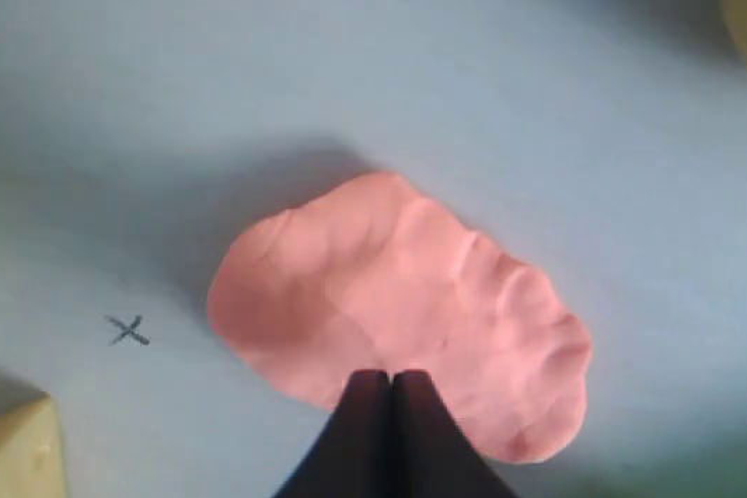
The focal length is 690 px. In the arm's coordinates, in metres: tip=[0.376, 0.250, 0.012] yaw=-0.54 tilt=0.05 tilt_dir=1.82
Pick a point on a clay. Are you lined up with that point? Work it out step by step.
Clay: pixel (360, 278)
Going straight down, the gripper lands at: (394, 357)
Error right in the picture: about -0.008 m
Error up in the picture: about 0.016 m
Picture right, in the arm's axes = (cos(yaw), sin(yaw)) = (cos(-0.54), sin(-0.54)) = (0.858, -0.514)
Picture up, in the arm's axes = (-sin(yaw), cos(yaw)) = (0.514, 0.858)
Move = error right * picture right + error up * picture up = -0.008 * (0.858, -0.514) + 0.016 * (0.514, 0.858) = (0.001, 0.018) m
Goal = tip + move = (0.376, 0.250) + (0.001, 0.018) = (0.377, 0.268) m
Distance to move = sqrt(0.001^2 + 0.018^2) = 0.018 m
Lined up (within 0.02 m)? 0.018 < 0.02, so yes
